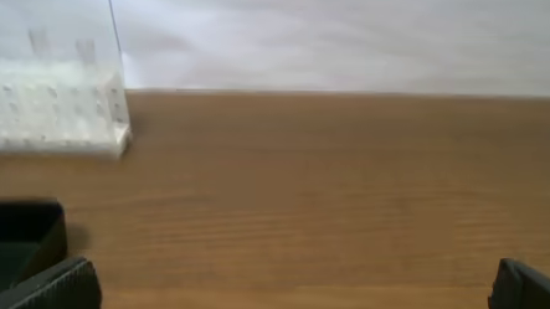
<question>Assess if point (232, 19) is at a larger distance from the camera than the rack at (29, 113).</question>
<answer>yes</answer>
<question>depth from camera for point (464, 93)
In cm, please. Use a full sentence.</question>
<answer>Seen from the camera, point (464, 93) lies at a depth of 63.9 centimetres.</answer>
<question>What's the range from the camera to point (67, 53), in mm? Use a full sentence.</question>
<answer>From the viewpoint of this photo, point (67, 53) is 598 millimetres away.</answer>
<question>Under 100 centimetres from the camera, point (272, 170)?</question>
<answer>yes</answer>
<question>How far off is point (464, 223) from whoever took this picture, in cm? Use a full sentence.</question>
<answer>Point (464, 223) lies at roughly 37.5 centimetres from the camera.</answer>
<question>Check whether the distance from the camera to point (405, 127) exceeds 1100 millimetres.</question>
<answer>no</answer>
